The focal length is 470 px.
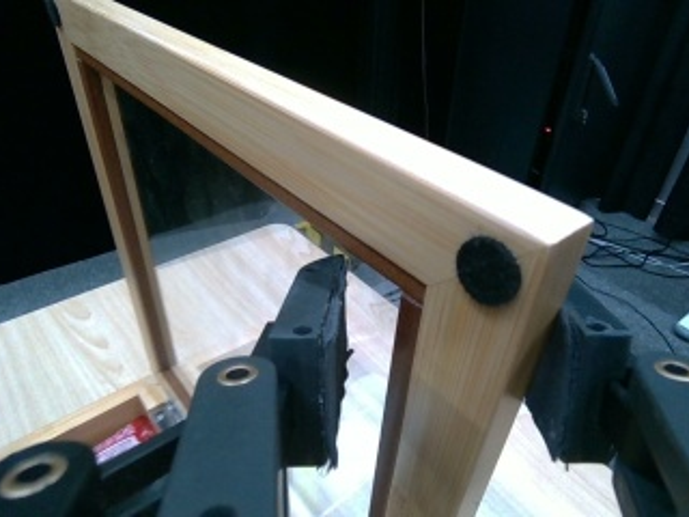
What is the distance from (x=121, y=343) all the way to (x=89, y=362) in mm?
29

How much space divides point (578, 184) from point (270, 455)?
1967 mm

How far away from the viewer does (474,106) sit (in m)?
1.403

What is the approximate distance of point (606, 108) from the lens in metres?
1.375

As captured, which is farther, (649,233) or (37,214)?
(649,233)

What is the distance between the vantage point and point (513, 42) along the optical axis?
1.257m

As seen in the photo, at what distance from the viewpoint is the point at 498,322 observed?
6.8 centimetres

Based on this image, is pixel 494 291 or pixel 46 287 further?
pixel 46 287

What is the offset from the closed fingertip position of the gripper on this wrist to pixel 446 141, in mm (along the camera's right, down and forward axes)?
(316, -389, 1394)

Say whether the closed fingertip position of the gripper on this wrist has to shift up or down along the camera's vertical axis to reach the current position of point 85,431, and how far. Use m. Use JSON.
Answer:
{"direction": "down", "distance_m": 0.100}

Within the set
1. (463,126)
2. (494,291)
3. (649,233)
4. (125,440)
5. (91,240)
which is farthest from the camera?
(649,233)

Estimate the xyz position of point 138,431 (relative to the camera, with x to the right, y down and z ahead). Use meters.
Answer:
(-0.130, 0.110, 0.309)

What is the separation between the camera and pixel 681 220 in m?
1.711

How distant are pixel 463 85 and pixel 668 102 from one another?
2.897 ft

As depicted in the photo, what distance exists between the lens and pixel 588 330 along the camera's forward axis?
0.221ft

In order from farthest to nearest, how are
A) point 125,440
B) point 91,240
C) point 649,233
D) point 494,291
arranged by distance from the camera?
point 649,233, point 91,240, point 125,440, point 494,291

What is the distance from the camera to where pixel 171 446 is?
2.56 inches

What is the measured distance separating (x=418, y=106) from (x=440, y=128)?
10.6 centimetres

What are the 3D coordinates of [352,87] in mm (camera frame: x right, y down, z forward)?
(26, -532, 1459)

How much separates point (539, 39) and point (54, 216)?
4.446 ft

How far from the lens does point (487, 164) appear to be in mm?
1497

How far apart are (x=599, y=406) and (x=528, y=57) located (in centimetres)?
140.8

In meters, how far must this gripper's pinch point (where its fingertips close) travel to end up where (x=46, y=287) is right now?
1.401

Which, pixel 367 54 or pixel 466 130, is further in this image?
pixel 466 130

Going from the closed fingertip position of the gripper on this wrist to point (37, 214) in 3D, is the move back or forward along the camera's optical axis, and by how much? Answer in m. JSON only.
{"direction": "forward", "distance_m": 1.121}

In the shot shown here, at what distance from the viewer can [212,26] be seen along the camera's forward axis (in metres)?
1.168

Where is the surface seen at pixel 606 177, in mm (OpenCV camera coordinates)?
(1118, -345, 1902)
